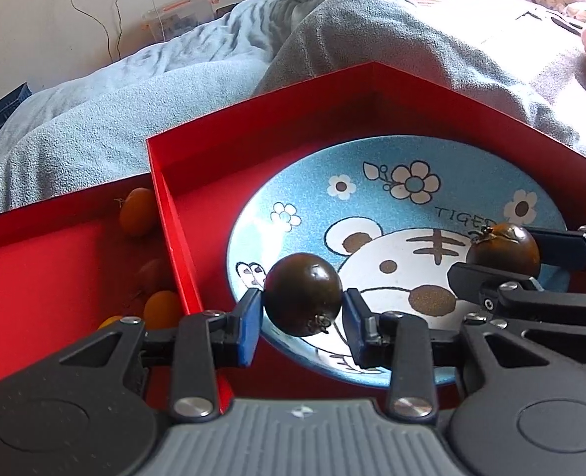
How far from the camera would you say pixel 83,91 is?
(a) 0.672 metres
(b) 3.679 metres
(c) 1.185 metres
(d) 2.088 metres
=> (a) 0.672 metres
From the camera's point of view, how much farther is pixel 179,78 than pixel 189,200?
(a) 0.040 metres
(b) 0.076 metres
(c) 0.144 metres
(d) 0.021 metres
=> (c) 0.144 metres
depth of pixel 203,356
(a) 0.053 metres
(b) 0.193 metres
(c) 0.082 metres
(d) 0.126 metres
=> (c) 0.082 metres
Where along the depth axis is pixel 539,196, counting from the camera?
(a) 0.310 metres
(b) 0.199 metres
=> (b) 0.199 metres
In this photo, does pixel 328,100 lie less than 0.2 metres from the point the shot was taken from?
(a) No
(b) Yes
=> (a) No
